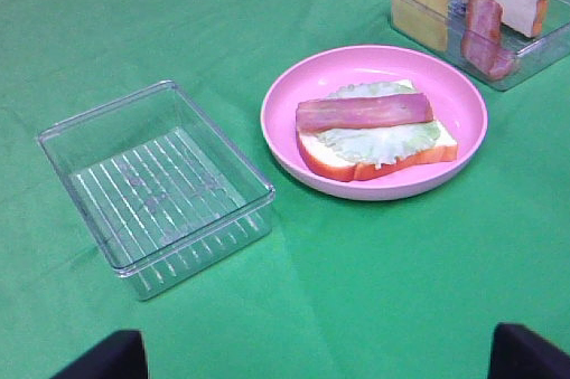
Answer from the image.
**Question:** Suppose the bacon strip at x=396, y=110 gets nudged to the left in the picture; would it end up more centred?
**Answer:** yes

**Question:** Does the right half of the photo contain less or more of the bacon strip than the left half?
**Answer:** more

